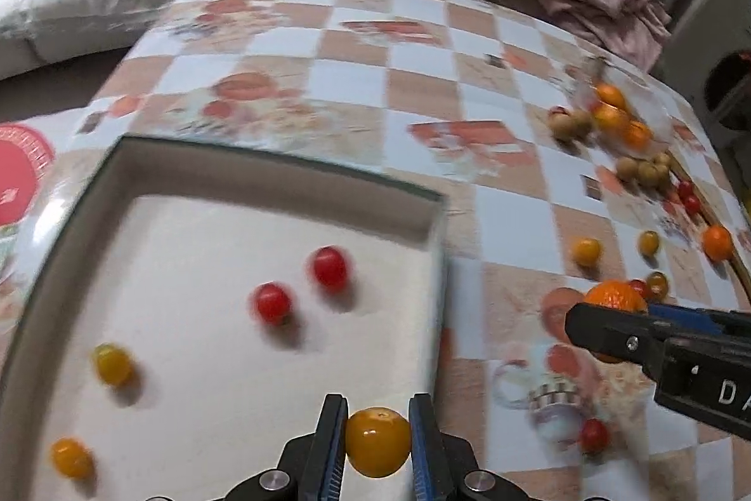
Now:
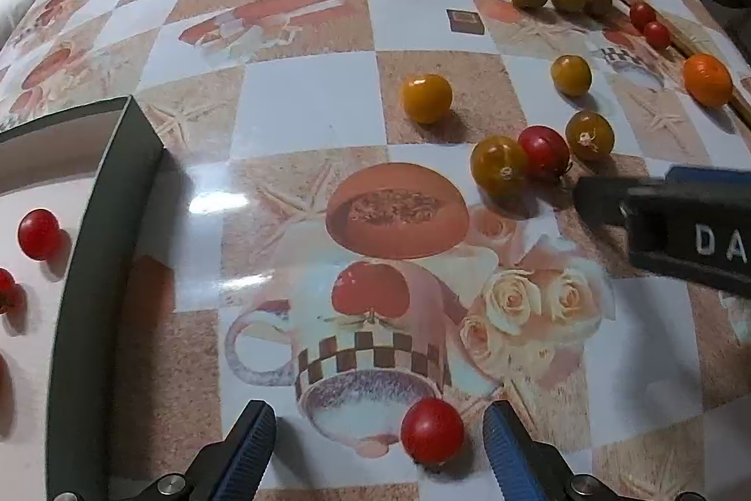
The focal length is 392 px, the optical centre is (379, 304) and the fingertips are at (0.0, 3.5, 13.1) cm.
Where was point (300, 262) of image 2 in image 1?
[529, 339]
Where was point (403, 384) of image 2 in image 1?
[576, 413]
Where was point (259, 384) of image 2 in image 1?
[509, 408]
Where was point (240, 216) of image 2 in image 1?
[493, 303]
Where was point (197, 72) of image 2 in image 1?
[436, 174]
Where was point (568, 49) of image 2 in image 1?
[645, 220]
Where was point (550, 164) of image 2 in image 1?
[642, 306]
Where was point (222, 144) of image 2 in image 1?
[473, 245]
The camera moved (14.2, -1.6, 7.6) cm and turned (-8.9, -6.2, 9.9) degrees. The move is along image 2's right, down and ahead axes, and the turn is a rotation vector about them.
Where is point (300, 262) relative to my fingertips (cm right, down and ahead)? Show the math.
Match in image 1: (529, 339)
Lens distortion: small
With the camera's turn undone = (529, 339) rotated by (8.9, 6.2, -9.9) degrees = (579, 247)
Parallax in x = 579 - 300 = 279 px
Pixels from centre = 579 - 379 = 200 px
Depth = (focal length * move right - pixels from centre * move ahead) / parallax = (392 * 14.2 - 200 * 7.6) / 279 = (5566.4 - 1520) / 279 = 4046.4 / 279 = 14.5 cm
Right of the camera = (x - centre x) * depth / focal length = (300 - 379) * 14.5 / 392 = -2.9 cm
Down from the camera = (y - centre y) * depth / focal length = (262 - 304) * 14.5 / 392 = -1.6 cm
From the fingertips = (right, down, depth) - fingertips = (-2.9, -1.6, 14.5) - (0.0, 3.5, 13.1) = (-2.9, -5.1, 1.4) cm
Would the fingertips close on that exact spot? no
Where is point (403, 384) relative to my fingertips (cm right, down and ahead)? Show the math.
Match in image 1: (576, 413)
Lens distortion: too large to triangulate
Depth by eye: about 12.8 cm
Right of the camera = (x - centre x) * depth / focal length = (403 - 379) * 12.8 / 392 = 0.8 cm
Down from the camera = (y - centre y) * depth / focal length = (384 - 304) * 12.8 / 392 = 2.6 cm
From the fingertips = (right, down, depth) - fingertips = (0.8, 2.6, 12.8) - (0.0, 3.5, 13.1) = (0.8, -0.9, -0.3) cm
Would the fingertips close on that exact spot? yes
